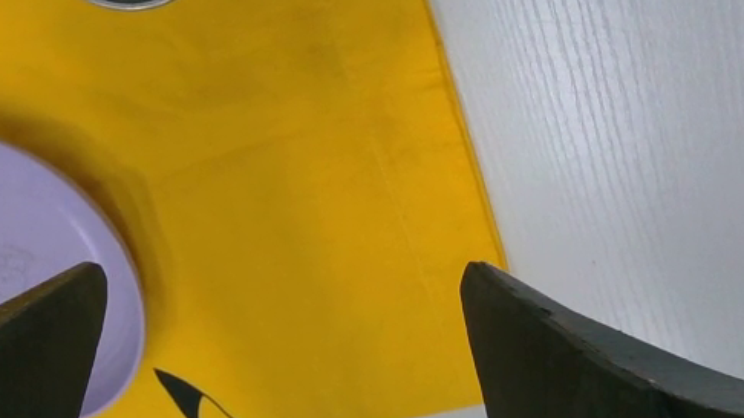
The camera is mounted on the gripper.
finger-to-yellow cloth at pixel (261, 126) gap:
161 mm
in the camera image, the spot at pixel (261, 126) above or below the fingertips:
above
